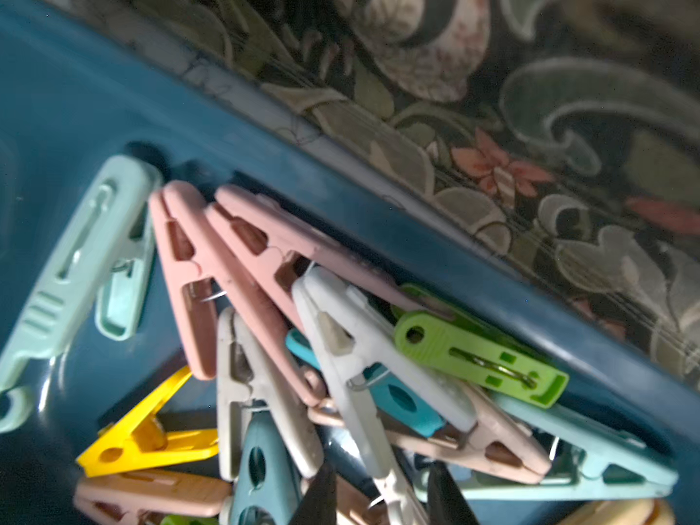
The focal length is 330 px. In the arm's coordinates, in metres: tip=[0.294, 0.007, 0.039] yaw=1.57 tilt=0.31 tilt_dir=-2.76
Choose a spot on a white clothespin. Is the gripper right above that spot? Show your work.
White clothespin: at (362, 354)
Spot straight below the gripper: (383, 460)
Gap right in the picture ≈ -0.006 m
Gap up in the picture ≈ 0.033 m
Picture right, in the arm's axes = (cos(yaw), sin(yaw)) = (cos(1.57), sin(1.57)) = (0.001, 1.000)
Picture up, in the arm's axes = (-sin(yaw), cos(yaw)) = (-1.000, 0.001)
Move = gap right × picture right + gap up × picture up = -0.006 × (0.001, 1.000) + 0.033 × (-1.000, 0.001) = (-0.033, -0.006) m
Target = tip + move = (0.294, 0.007) + (-0.033, -0.006) = (0.261, 0.001) m
Distance to move = √((-0.033)² + (-0.006)²) = 0.034 m
Lined up (within 0.02 m)? 0.034 ≥ 0.02, so no
